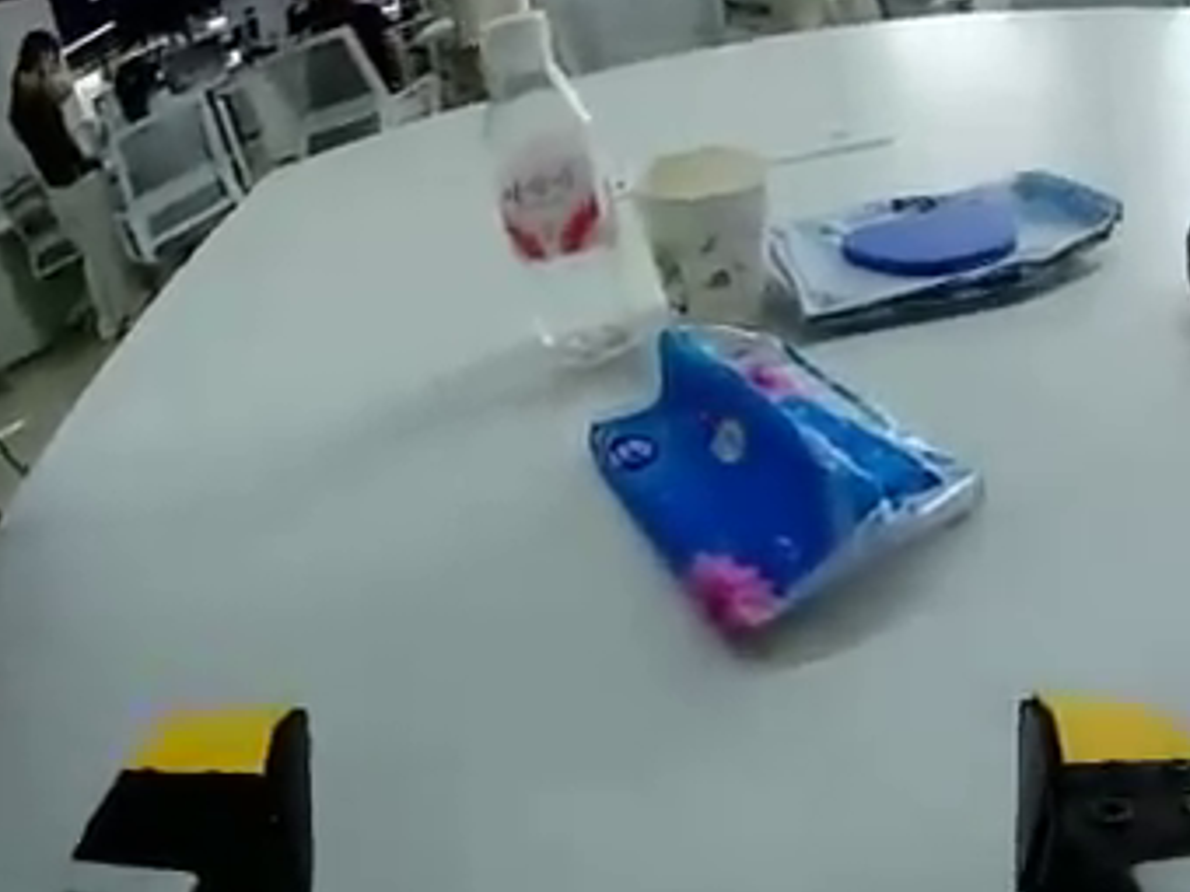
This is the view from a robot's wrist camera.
| the blue flowered packet at pixel (768, 480) compared to the paper cup at pixel (698, 201), nearer | the blue flowered packet |
| camera-to-bottle at pixel (558, 218) distance | 332 mm |
| the bottle at pixel (558, 218)_width | 52 mm |
